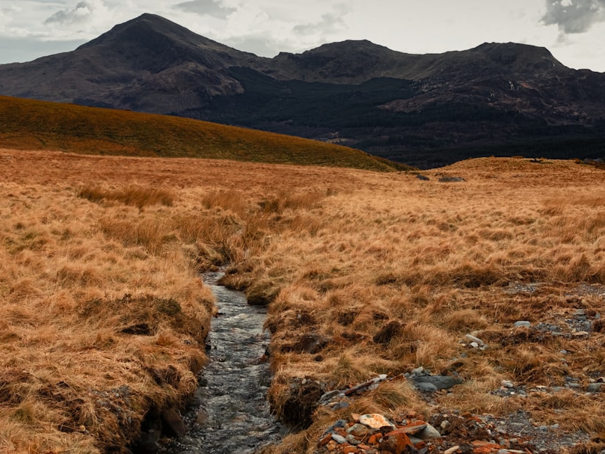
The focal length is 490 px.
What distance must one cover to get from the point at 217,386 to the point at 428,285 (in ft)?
21.0

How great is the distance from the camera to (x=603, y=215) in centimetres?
2008

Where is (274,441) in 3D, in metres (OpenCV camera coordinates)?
(-0.44, 3.36, 7.57)

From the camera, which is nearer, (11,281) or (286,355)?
(286,355)

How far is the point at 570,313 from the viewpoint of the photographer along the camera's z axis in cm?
1038

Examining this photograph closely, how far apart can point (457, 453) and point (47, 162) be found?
45.5 metres

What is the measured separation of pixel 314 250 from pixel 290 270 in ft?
8.85

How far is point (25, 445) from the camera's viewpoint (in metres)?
5.77

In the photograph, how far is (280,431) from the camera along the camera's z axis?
25.8 ft

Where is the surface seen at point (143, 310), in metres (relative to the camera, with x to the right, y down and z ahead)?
(-3.71, 1.93, 11.11)

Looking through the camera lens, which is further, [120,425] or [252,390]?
[252,390]

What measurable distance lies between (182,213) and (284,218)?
5470 millimetres

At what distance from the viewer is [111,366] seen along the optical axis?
8150 mm

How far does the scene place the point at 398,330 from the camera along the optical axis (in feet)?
33.4

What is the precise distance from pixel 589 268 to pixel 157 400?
11.5 m

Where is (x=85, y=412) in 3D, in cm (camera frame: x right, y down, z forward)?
(-308, 263, 674)

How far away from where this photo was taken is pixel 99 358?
8.31 metres

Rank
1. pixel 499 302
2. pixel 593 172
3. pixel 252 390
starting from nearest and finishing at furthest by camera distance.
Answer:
pixel 252 390, pixel 499 302, pixel 593 172

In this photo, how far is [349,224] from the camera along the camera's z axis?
78.3 feet

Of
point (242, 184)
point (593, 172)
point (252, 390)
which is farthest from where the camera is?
point (593, 172)

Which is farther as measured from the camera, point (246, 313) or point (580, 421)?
point (246, 313)

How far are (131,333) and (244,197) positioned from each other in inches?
923

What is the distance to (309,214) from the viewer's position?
90.2ft
